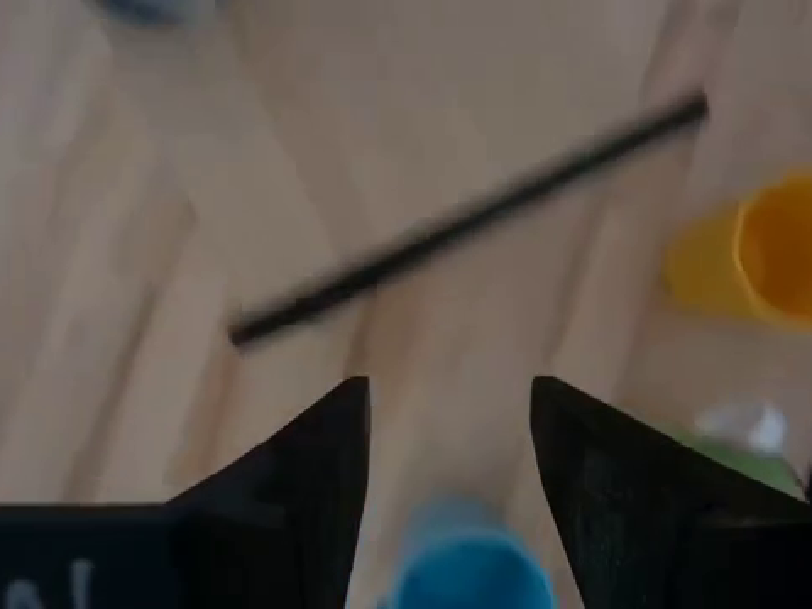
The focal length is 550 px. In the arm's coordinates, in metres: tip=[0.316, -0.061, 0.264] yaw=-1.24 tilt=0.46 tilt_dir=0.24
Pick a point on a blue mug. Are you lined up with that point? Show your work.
Blue mug: pixel (474, 567)
Spot straight below the gripper: (406, 379)
Offset right in the picture ≈ 0.040 m
Offset up in the picture ≈ -0.114 m
Picture right, in the arm's axes = (cos(yaw), sin(yaw)) = (cos(-1.24), sin(-1.24)) = (0.325, -0.946)
Picture up, in the arm's axes = (-sin(yaw), cos(yaw)) = (0.946, 0.325)
Move = offset right × picture right + offset up × picture up = 0.040 × (0.325, -0.946) + (-0.114) × (0.946, 0.325) = (-0.095, -0.075) m
Goal = tip + move = (0.316, -0.061) + (-0.095, -0.075) = (0.221, -0.136) m
Length of the move = √((-0.095)² + (-0.075)²) = 0.121 m
Lined up (within 0.02 m)? 0.121 ≥ 0.02, so no
